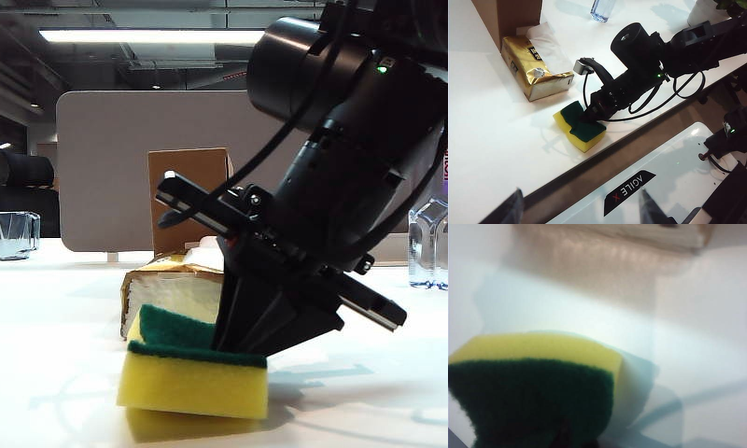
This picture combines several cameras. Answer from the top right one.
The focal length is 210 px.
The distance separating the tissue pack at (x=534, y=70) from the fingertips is 37.0 centimetres.
